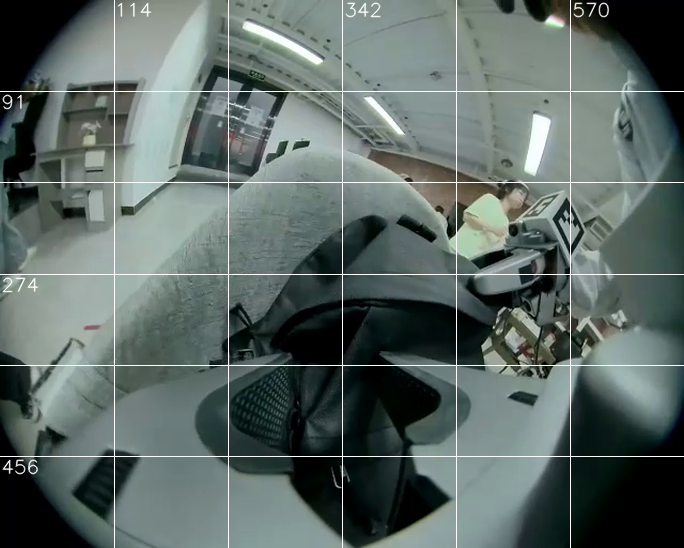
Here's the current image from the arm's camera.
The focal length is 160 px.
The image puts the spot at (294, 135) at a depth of 3.34 m.
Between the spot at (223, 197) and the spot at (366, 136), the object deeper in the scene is the spot at (366, 136).
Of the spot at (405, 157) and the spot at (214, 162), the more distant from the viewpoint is the spot at (405, 157).
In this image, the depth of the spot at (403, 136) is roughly 3.03 m.
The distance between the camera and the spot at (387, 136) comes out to 3.44 m.
